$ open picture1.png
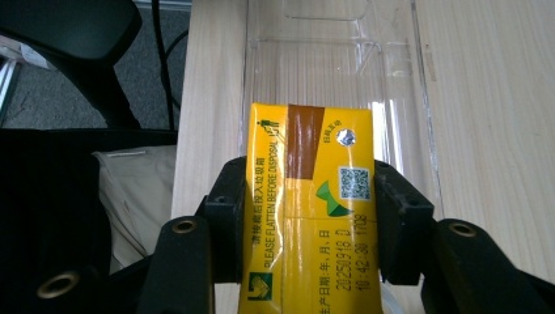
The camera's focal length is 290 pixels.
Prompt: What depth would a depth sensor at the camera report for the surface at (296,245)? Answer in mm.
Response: Close to 68 mm.

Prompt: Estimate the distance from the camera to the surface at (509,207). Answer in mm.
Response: Its depth is about 292 mm.

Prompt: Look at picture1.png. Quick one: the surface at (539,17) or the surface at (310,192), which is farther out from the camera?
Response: Probably the surface at (539,17).

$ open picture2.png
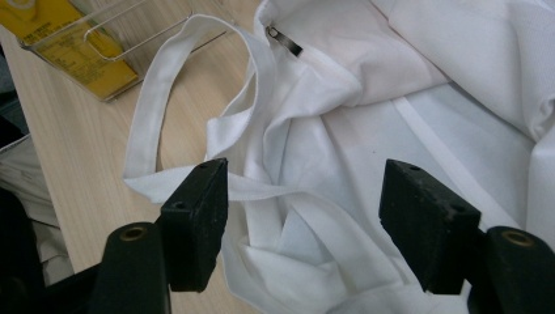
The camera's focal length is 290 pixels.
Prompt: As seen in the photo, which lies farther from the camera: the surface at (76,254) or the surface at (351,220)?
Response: That's the surface at (76,254).

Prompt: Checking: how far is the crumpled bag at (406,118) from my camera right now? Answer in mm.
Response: It's 223 mm away.

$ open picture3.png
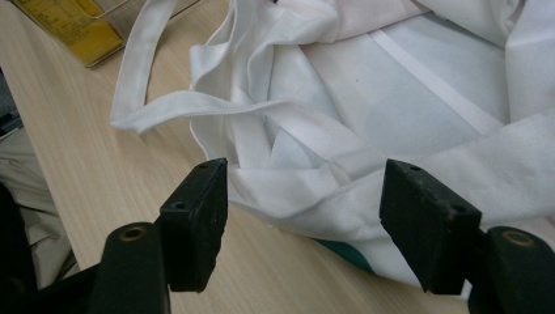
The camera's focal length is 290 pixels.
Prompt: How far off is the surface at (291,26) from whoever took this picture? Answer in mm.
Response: It's roughly 215 mm from the lens.

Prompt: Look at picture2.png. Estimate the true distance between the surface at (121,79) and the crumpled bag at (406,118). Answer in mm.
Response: Best guess: 247 mm.

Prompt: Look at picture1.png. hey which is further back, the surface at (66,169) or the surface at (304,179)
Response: The surface at (66,169) is the more distant one.

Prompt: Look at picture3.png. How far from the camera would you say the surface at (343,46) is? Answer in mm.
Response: Around 235 mm.

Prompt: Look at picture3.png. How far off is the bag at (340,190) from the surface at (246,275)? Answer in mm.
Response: Roughly 82 mm.

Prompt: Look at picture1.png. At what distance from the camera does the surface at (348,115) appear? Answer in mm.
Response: It's roughly 77 mm from the lens.

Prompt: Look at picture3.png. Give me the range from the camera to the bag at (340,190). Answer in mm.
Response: Somewhere near 147 mm.

